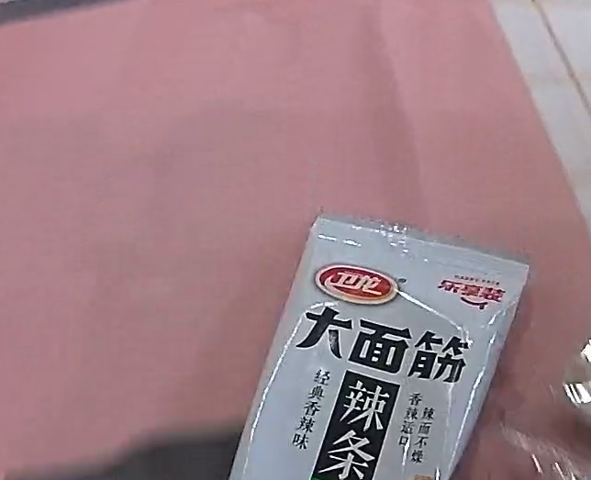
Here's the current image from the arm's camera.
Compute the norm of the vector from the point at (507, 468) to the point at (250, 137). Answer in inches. 5.2 inches
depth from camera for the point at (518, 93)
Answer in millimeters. 238 millimeters
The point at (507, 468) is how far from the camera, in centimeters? 16.3 centimeters
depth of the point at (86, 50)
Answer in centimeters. 25.6 centimeters
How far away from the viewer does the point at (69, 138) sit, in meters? 0.230 meters
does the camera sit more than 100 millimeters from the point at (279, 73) Yes
